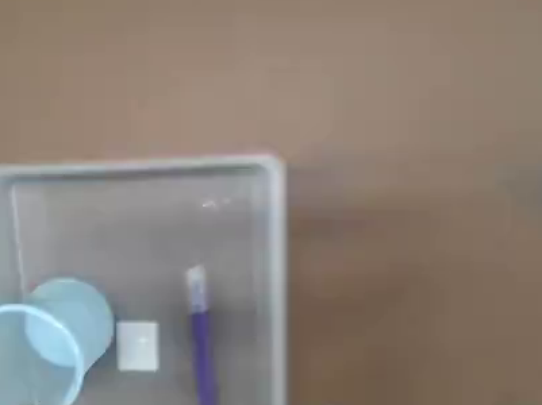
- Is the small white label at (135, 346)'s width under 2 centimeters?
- no
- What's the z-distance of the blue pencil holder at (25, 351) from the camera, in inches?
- approximately 18.5 inches
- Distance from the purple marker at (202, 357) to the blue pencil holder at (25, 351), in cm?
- approximately 16.0 centimeters
